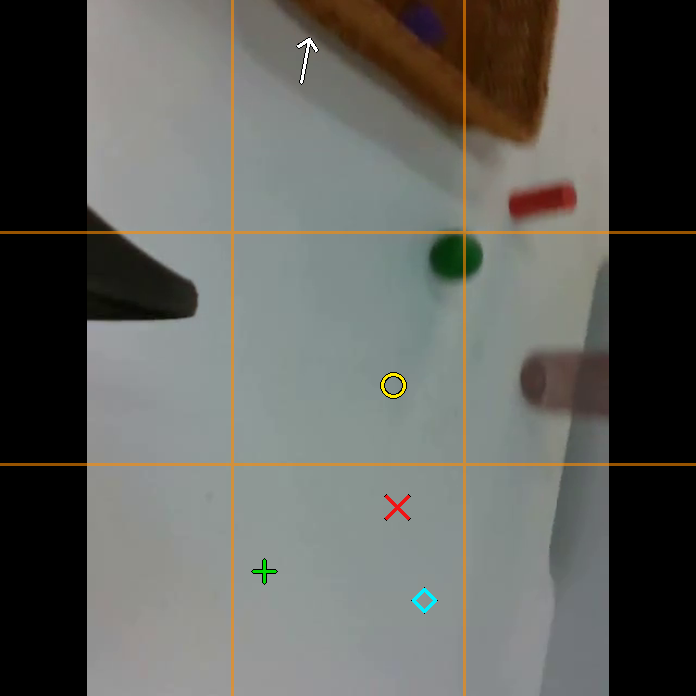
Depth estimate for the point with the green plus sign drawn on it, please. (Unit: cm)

about 46.8 centimetres

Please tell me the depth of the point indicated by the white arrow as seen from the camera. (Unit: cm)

about 51.3 centimetres

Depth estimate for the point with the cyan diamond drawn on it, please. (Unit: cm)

about 57.9 centimetres

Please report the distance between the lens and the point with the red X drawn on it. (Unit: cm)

about 56.0 centimetres

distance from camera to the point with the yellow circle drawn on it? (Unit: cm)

about 56.1 centimetres

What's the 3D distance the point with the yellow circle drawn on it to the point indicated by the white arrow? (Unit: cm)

about 28.1 centimetres

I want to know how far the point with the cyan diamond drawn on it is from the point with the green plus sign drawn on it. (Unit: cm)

about 18.1 centimetres

